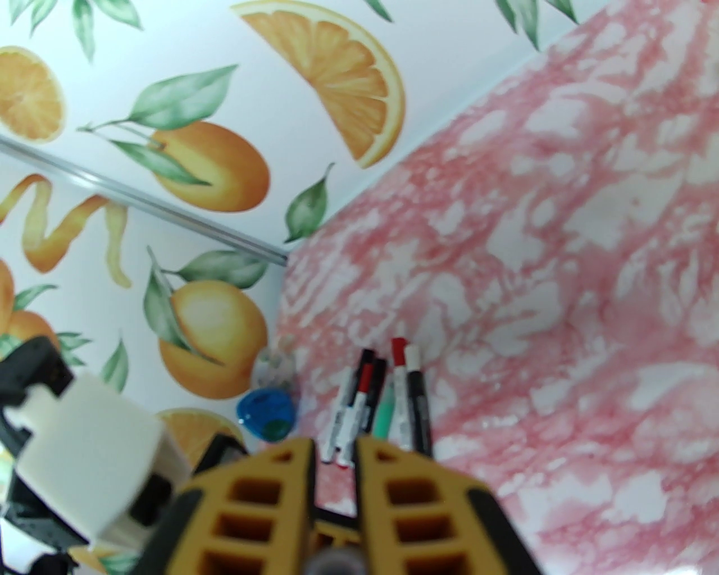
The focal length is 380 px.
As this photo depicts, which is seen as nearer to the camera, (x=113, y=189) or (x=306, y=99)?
(x=306, y=99)

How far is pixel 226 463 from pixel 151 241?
77.3cm

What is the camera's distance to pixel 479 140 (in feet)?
1.437

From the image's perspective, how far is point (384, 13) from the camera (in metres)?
0.392

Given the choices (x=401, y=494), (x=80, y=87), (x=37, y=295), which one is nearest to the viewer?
(x=401, y=494)

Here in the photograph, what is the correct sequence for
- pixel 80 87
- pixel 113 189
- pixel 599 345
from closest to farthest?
pixel 599 345, pixel 80 87, pixel 113 189

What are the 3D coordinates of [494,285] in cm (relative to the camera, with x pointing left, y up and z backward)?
(-15.5, -1.4, -34.9)

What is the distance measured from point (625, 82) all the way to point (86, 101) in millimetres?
835

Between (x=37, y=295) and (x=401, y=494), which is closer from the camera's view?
(x=401, y=494)

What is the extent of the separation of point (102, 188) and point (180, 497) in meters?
0.894

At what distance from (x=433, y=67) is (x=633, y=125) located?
0.992ft

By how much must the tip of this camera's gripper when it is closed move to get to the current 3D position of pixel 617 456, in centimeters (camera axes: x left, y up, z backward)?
(-19.7, -8.4, -8.8)

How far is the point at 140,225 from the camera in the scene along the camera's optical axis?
79.1cm

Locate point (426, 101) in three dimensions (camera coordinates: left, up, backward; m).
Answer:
(-0.133, 0.255, -0.511)

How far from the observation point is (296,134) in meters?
0.609

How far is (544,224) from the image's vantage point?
315 millimetres

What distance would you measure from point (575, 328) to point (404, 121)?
0.420 meters

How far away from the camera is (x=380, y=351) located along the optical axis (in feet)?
1.548

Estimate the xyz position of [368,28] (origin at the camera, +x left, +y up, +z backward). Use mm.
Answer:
(-40, 321, -417)

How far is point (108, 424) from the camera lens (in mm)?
71

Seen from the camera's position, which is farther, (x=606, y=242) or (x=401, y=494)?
(x=606, y=242)

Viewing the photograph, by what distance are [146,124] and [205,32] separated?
0.809ft

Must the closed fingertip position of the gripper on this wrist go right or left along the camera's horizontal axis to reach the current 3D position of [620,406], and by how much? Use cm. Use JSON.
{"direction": "right", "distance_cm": 20.2}

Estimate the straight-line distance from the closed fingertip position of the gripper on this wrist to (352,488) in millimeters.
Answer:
392

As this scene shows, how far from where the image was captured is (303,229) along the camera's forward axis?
86.2 centimetres

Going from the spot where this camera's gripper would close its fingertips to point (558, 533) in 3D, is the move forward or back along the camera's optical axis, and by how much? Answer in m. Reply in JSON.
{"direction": "forward", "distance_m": 0.096}

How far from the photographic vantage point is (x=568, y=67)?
0.321 meters
